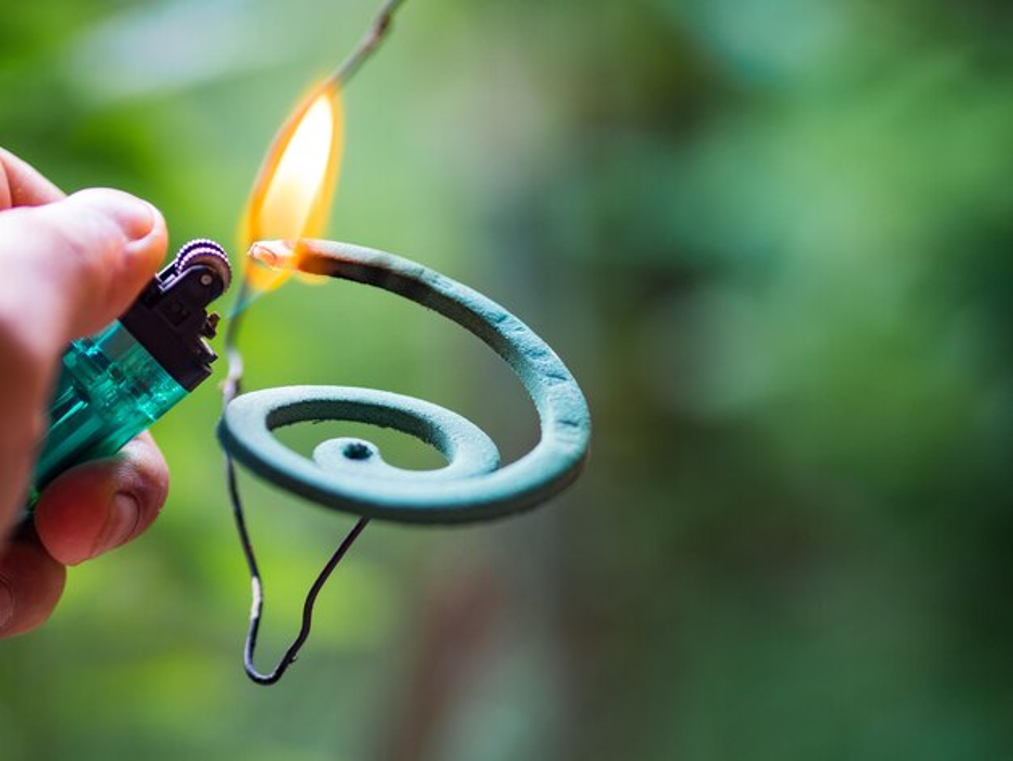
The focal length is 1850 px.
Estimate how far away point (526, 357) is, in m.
0.327
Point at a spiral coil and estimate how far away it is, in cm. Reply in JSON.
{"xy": [416, 418], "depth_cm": 32.9}
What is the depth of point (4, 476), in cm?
30.3
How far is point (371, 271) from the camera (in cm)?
33.3
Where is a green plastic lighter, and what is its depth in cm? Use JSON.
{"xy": [135, 363], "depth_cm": 33.4}
